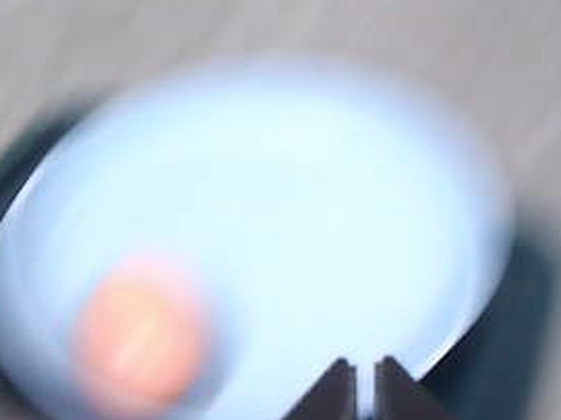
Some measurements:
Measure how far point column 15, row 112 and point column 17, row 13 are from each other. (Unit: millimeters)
98 millimeters
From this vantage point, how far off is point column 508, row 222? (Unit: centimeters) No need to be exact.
42 centimeters
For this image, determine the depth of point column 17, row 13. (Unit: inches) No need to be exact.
22 inches
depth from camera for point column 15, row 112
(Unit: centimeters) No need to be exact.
49 centimeters
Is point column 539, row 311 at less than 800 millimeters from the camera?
yep
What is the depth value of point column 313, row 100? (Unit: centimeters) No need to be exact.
44 centimeters
